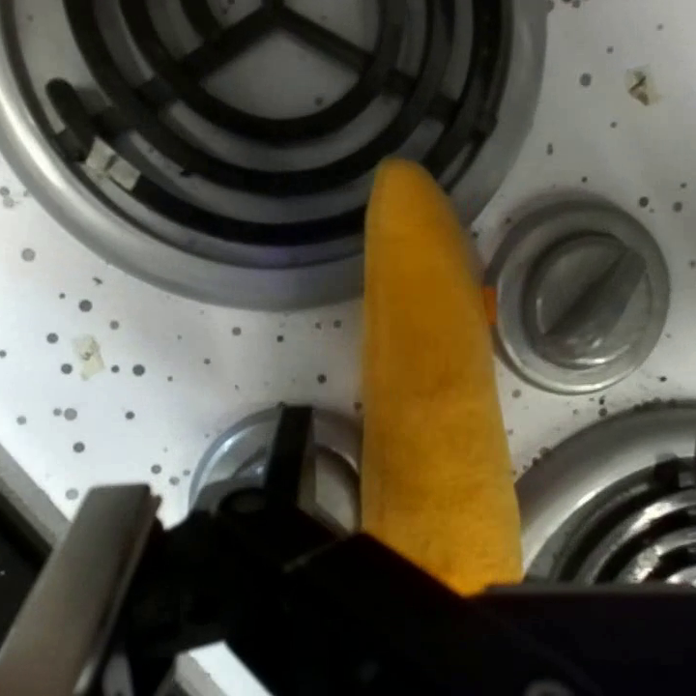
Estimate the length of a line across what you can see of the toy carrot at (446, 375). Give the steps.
Physical size ≈ 3.1 cm
Endpoints: (361, 381), (496, 373)
Size in the image = √((496 − 361)² + (381 − 373)²) = 135 px
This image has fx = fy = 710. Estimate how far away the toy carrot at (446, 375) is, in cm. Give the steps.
Distance = focal length × physical size ÷ size in the image = 710 × 3.1 ÷ 135 = 16.3 cm
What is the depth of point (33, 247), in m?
0.168
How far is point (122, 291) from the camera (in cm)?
17.4
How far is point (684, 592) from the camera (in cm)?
9.8
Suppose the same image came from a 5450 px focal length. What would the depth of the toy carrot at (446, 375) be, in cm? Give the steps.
Distance = focal length × physical size ÷ size in the image = 5450 × 3.1 ÷ 135 = 125.1 cm
